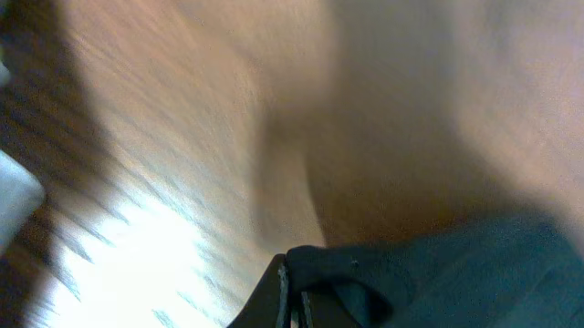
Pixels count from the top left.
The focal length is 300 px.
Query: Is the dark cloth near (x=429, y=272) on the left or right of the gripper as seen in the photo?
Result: The answer is right.
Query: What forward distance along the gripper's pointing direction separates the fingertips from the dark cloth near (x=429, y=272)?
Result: 4.9 cm in the pointing direction.
